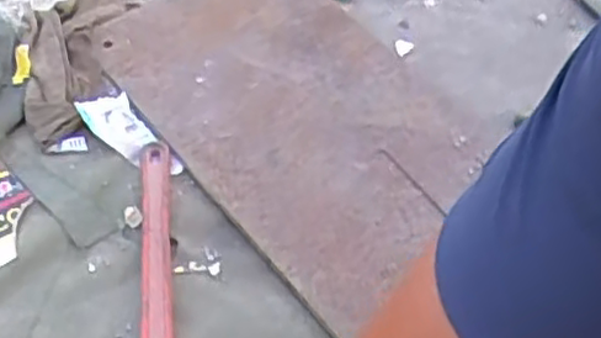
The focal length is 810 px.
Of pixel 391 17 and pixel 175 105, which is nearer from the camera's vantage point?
pixel 175 105

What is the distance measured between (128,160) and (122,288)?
0.447 ft

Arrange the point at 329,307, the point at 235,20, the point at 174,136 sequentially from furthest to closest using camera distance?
the point at 235,20 > the point at 174,136 > the point at 329,307

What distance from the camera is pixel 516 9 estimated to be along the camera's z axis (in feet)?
2.924

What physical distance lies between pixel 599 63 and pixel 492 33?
64.7cm

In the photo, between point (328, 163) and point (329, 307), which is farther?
point (328, 163)

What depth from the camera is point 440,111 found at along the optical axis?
2.582 feet

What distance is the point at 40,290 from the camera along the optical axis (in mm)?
660

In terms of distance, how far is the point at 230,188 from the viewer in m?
0.733

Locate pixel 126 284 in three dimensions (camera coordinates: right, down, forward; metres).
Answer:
(-0.148, 0.097, 0.674)

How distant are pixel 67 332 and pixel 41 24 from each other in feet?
1.129

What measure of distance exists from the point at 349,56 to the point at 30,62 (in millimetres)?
315

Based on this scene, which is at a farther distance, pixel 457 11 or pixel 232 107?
pixel 457 11

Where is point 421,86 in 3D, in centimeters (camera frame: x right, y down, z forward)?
(11.2, -7.6, 81.9)

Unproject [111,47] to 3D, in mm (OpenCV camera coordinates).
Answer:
(-191, -123, 816)

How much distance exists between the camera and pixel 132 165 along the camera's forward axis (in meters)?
0.752

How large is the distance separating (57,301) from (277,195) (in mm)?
218

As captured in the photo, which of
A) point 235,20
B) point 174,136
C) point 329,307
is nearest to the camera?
point 329,307

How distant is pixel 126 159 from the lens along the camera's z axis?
754 mm

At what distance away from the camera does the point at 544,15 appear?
2.923 ft

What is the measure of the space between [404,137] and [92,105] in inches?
11.56

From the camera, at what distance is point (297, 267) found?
0.690 meters

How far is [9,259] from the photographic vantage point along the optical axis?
66.6 cm
